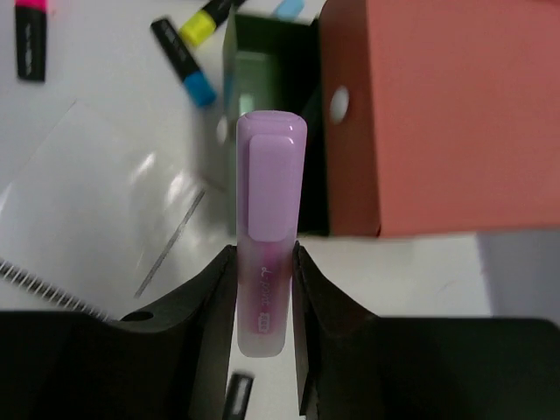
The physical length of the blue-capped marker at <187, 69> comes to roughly 107 mm.
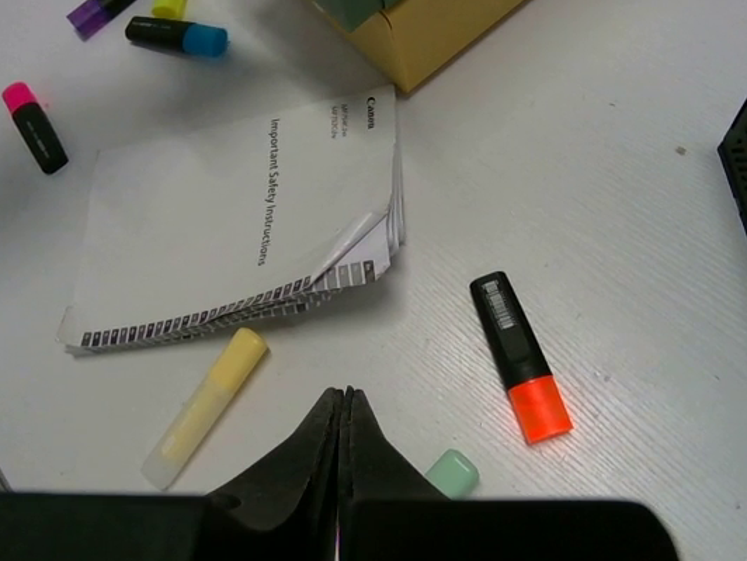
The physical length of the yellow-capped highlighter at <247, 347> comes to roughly 119 mm.
